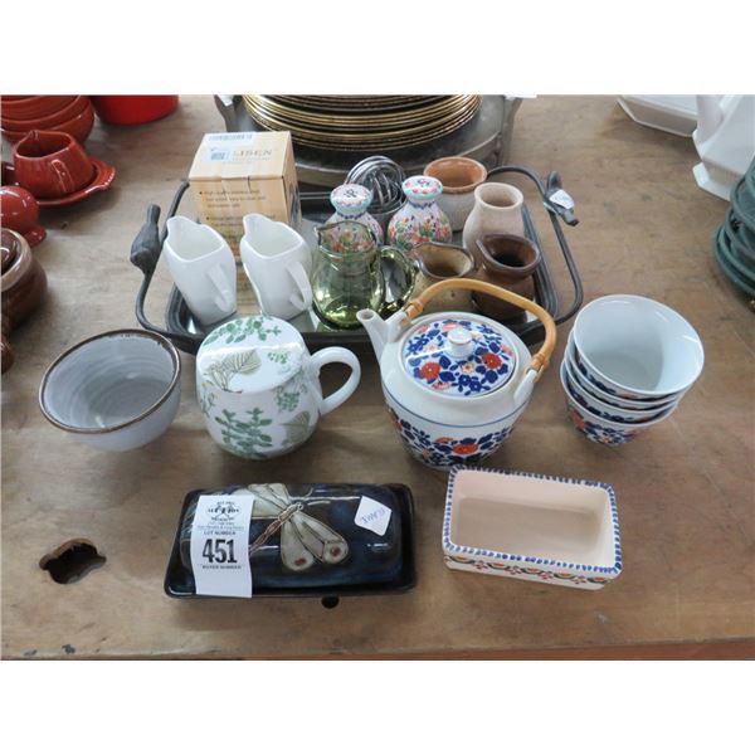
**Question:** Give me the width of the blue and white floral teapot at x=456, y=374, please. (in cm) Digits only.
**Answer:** 15.2

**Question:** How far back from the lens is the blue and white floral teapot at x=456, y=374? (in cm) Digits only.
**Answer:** 68.5

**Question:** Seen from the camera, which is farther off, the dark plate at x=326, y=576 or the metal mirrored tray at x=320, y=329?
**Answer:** metal mirrored tray

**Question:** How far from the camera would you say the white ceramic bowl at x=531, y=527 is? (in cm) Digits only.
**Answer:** 72.9

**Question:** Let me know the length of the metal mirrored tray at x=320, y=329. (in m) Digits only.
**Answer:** 0.425

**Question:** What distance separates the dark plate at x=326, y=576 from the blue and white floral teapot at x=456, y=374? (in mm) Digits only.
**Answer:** 188

